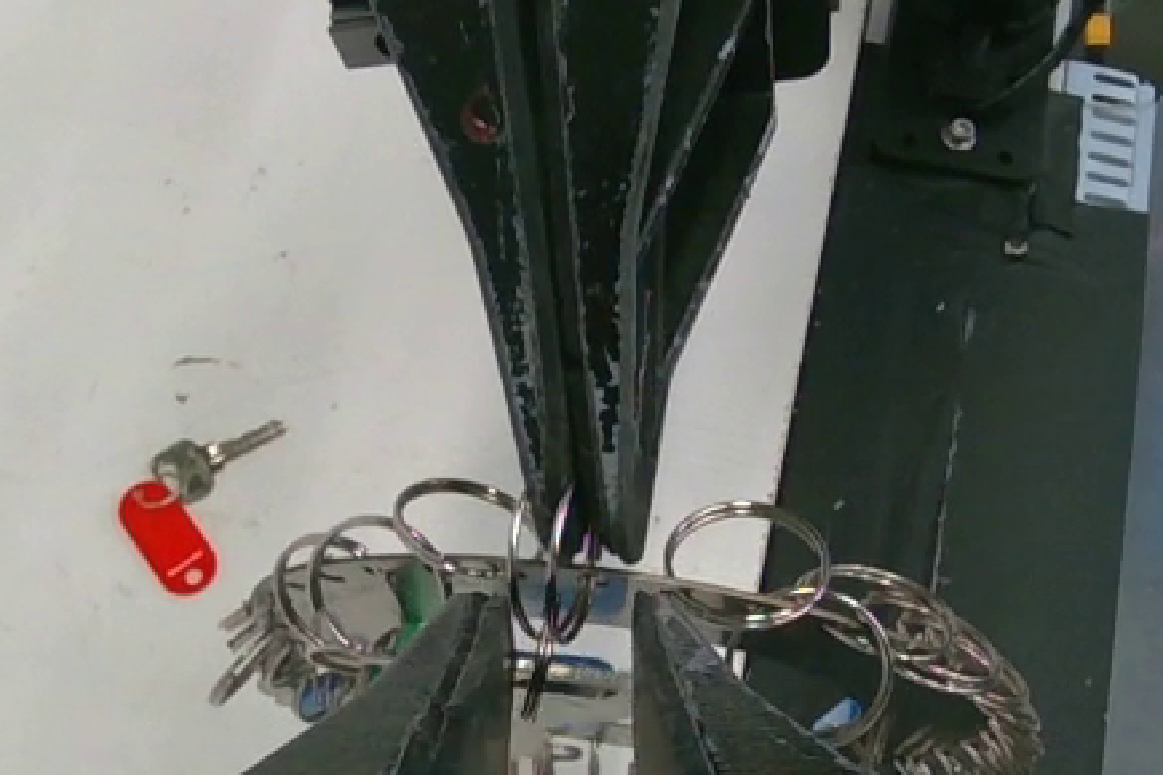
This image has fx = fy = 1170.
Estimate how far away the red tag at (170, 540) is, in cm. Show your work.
Actual size: about 4.8 cm
Edge pixels: (134, 488), (204, 589)
Size in the image = sqrt((204 - 134)^2 + (589 - 488)^2) = 123 px
Distance from the camera = focal length * actual size / size in the image = 1170 * 4.8 / 123 = 45.7 cm
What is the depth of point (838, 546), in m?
0.433
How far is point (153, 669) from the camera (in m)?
0.418
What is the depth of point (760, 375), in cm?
45.7
